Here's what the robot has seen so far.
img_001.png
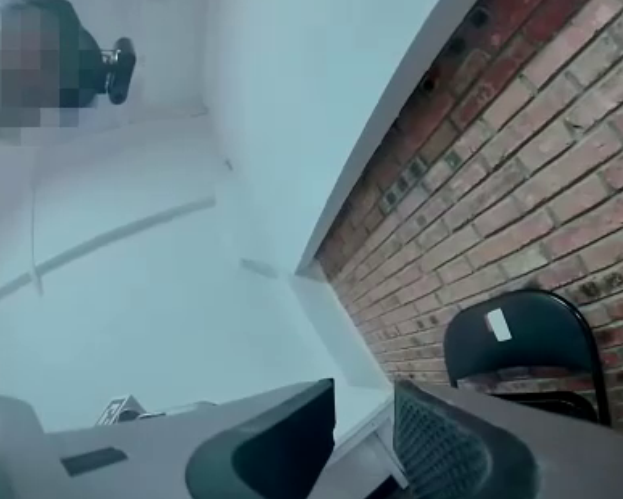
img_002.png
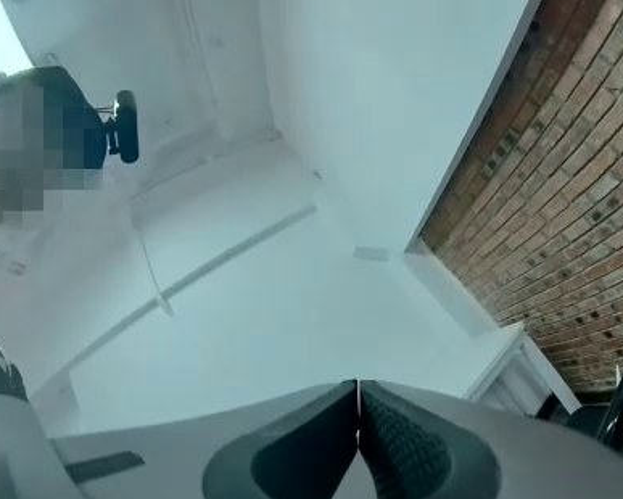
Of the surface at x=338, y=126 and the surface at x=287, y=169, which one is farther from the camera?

the surface at x=287, y=169

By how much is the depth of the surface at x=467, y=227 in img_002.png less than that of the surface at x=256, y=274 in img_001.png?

33.7 cm

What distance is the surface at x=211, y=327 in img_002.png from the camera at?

139.0 cm

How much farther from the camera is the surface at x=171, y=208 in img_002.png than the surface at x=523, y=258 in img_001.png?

142.8 cm

